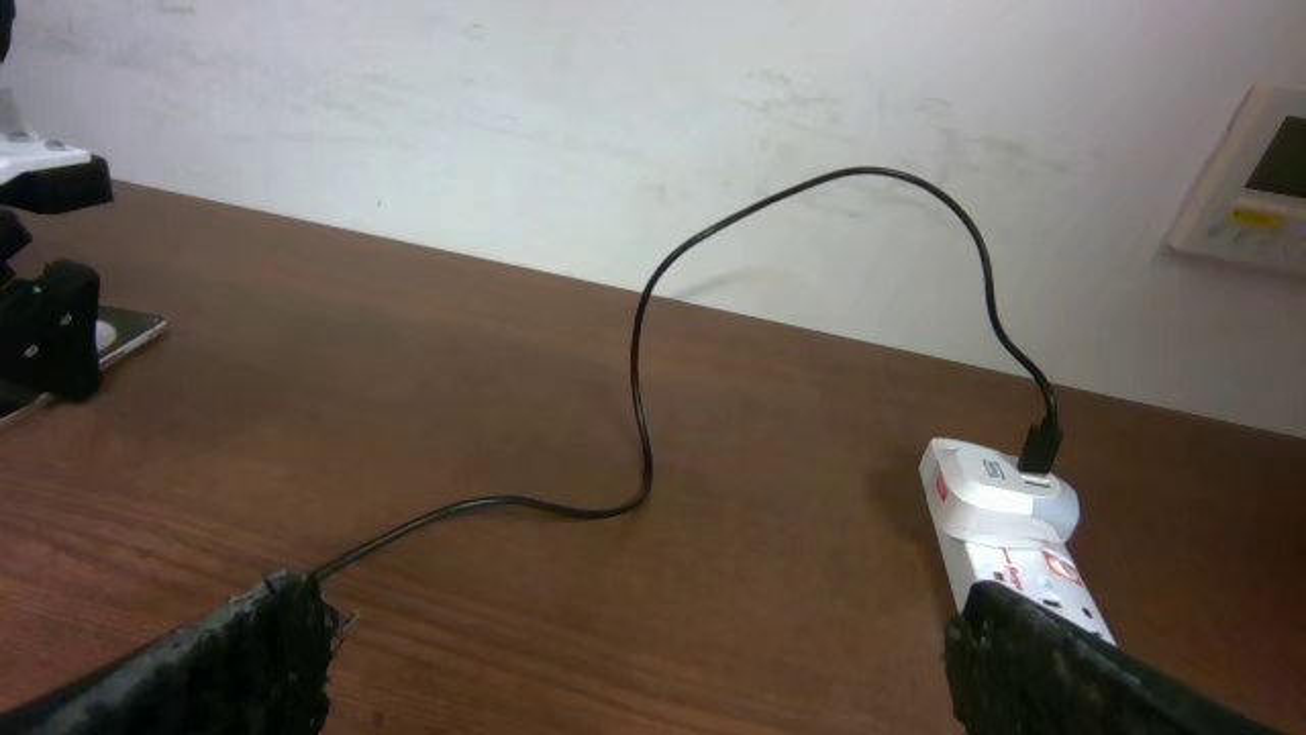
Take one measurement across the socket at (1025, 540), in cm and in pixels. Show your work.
Real size: about 7.1 cm
Endpoints: (946, 561), (1076, 527)
Size in pixels = sqrt((1076 - 946)^2 + (561 - 527)^2) = 134 px
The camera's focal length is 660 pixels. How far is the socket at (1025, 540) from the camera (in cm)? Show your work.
Depth = focal length * real size / size in pixels = 660 * 7.1 / 134 = 35.0 cm
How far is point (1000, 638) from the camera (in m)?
0.08
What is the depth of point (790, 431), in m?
0.47
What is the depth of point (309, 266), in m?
0.57
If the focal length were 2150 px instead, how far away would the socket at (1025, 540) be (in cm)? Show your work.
Depth = focal length * real size / size in pixels = 2150 * 7.1 / 134 = 113.9 cm
